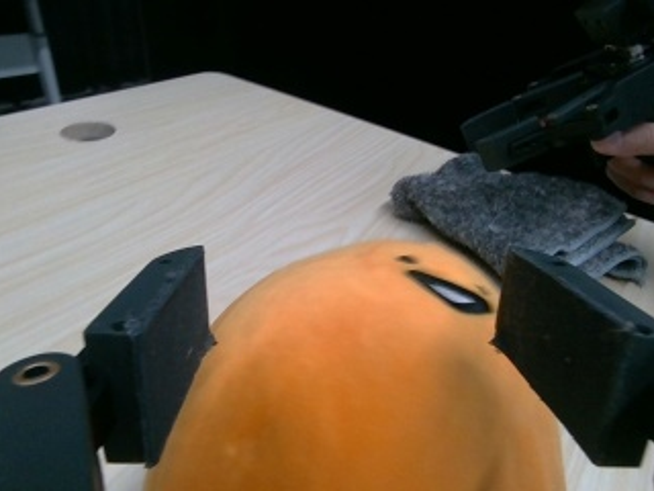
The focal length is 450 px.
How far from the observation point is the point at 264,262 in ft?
0.979

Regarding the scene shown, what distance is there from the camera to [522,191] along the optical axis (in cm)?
34.7

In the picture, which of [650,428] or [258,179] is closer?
[650,428]

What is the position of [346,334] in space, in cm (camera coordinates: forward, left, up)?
(10.6, -0.5, -2.1)

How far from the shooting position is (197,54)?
1.405m

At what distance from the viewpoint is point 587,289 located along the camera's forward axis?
0.080 metres

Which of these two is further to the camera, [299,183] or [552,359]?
[299,183]

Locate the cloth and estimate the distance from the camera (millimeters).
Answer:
(514, 209), 333 millimeters

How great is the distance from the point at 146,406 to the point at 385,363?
2.03 inches

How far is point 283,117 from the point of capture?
51.4 cm

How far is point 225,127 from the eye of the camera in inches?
18.50

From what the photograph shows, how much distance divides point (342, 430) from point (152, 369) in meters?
0.042

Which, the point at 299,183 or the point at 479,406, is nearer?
the point at 479,406

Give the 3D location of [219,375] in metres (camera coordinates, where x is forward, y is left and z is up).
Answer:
(0.104, 0.025, -0.031)

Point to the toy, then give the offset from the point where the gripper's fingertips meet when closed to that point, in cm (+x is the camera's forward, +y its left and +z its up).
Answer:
(362, 369), offset (-1.6, -0.1, -2.0)

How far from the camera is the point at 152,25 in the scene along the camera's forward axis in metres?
1.351

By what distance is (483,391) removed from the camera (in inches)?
3.98

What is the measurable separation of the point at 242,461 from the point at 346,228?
26.0cm

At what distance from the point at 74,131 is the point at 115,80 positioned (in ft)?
5.865
